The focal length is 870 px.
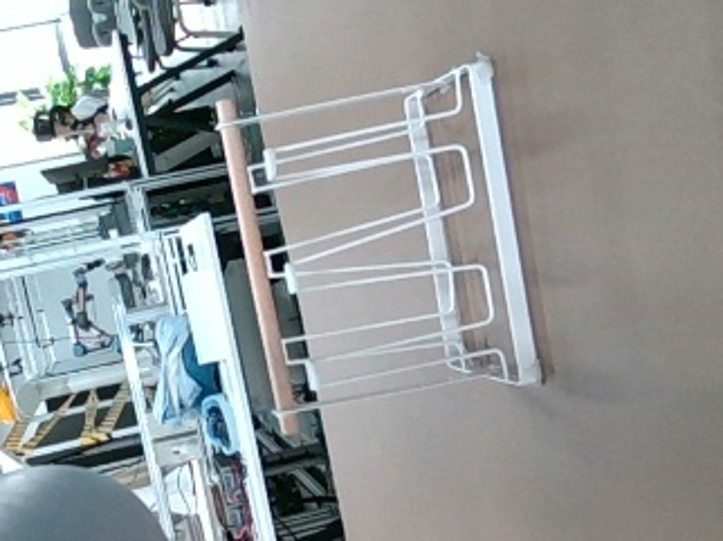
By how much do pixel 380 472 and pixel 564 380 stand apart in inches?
21.11

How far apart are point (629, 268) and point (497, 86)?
0.567 ft

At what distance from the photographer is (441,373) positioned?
0.806 meters

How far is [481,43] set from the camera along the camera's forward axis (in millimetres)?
628

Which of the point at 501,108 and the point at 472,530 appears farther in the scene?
the point at 472,530

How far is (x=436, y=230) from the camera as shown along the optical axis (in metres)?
0.753

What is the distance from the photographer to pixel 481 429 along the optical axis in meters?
0.755

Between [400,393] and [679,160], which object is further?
[400,393]

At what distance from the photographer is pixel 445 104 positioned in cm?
69.4

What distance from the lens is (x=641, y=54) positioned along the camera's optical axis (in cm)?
47.0

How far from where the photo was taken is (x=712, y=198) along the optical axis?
1.441ft

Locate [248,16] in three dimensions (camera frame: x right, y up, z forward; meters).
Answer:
(-0.166, 0.360, 1.281)

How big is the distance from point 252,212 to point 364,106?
0.273 m

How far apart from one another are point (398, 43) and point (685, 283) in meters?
0.384

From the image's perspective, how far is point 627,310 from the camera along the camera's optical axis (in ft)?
1.706

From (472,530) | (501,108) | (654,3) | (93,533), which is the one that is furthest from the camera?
(472,530)

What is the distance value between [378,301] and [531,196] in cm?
37.1

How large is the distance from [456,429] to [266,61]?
644 mm

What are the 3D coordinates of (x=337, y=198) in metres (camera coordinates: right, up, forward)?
(-0.030, 0.082, 1.035)

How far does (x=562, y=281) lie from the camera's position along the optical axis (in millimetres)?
582

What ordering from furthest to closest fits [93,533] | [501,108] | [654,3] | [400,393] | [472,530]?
[400,393]
[472,530]
[501,108]
[654,3]
[93,533]

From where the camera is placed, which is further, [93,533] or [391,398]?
[391,398]

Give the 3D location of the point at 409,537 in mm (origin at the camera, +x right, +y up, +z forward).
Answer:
(57, -317, 1019)
